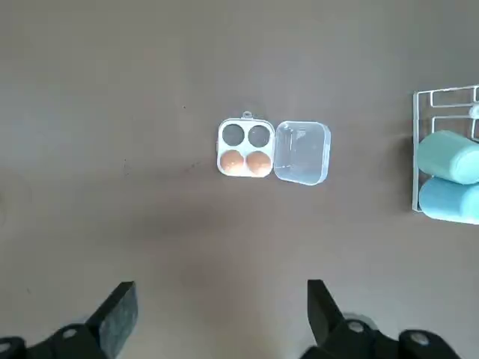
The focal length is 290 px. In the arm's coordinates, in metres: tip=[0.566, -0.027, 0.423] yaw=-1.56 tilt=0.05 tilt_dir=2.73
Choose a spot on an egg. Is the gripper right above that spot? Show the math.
Egg: at (258, 161)
Where the gripper would land: (240, 177)
Error right in the picture: about 0.032 m
Error up in the picture: about 0.030 m
Picture right, in the arm's axes = (cos(yaw), sin(yaw)) = (cos(-1.56), sin(-1.56)) = (0.011, -1.000)
Picture up, in the arm's axes = (-sin(yaw), cos(yaw)) = (1.000, 0.011)
Move = error right * picture right + error up * picture up = 0.032 * (0.011, -1.000) + 0.030 * (1.000, 0.011) = (0.030, -0.032) m
New position = tip + move = (0.566, -0.027) + (0.030, -0.032) = (0.596, -0.059) m
Length of the move = sqrt(0.030^2 + (-0.032)^2) = 0.044 m
Lined up (within 0.02 m)? 0.044 >= 0.02, so no
